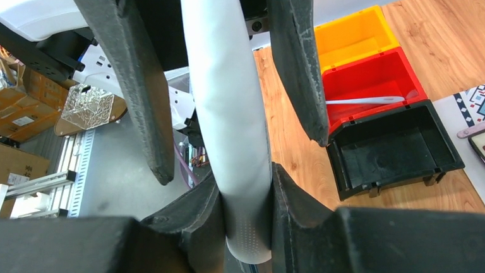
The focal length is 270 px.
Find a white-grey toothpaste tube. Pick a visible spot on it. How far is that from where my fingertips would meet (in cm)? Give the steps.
Where the fingertips would meet: pixel (237, 168), depth ≈ 14.9 cm
White-grey toothpaste tube: pixel (226, 111), depth ≈ 8.6 cm
Forward = object depth - fingertip depth = 8.6 - 14.9 = -6.3 cm
Right of the fingertips ≈ -0.1 cm
Down from the fingertips ≈ -2.6 cm
Total distance = √(forward² + right² + down²) = √((-6.3)² + (-0.1)² + (-2.6)²) = 6.8 cm
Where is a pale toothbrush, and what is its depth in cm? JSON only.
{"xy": [362, 100], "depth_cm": 53.2}
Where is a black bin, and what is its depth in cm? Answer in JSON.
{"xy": [393, 146], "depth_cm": 49.6}
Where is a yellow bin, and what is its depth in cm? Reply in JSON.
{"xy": [355, 33], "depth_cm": 60.0}
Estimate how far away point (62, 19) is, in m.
0.30
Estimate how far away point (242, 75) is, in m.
0.08
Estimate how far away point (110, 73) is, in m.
0.42
